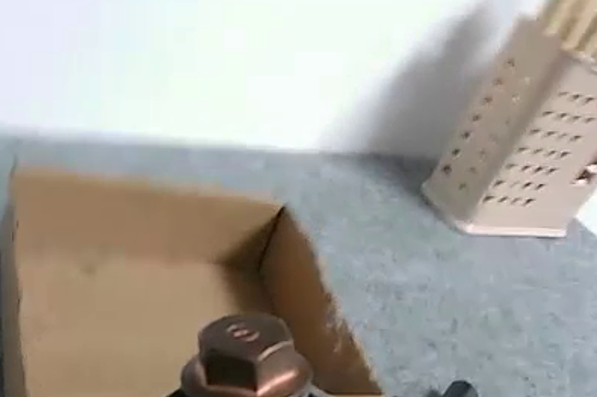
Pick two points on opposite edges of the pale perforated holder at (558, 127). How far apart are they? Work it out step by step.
True size ≈ 15.2 cm
Opposite edges: (487, 232), (594, 61)
Size in the image = √((594 - 487)² + (232 - 61)²) = 202 px
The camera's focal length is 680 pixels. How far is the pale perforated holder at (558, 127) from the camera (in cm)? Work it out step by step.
Depth = focal length · true size / size in the image = 680 · 15.2 / 202 = 51.2 cm
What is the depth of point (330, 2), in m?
0.492
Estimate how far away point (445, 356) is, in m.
0.431
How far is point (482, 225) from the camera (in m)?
0.571
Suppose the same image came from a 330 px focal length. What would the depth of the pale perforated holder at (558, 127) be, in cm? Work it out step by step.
Depth = focal length · true size / size in the image = 330 · 15.2 / 202 = 24.8 cm
